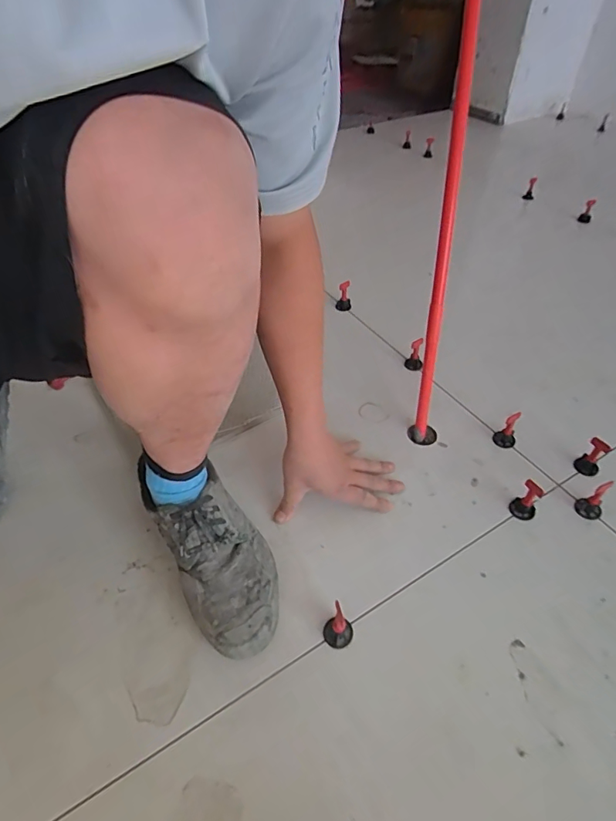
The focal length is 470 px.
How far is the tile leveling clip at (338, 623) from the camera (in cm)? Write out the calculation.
Endpoints: (337, 600), (337, 649)
Real span ~ 5.0 cm
Span in the image = 649 - 600 = 49 px
Depth = focal length * real span / span in the image = 470 * 5.0 / 49 = 48.0 cm
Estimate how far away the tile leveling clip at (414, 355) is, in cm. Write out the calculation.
Endpoints: (418, 338), (416, 371)
Real span ~ 5.4 cm
Span in the image = sqrt((418 - 416)**2 + (371 - 338)**2) = 33 px
Depth = focal length * real span / span in the image = 470 * 5.4 / 33 = 76.9 cm
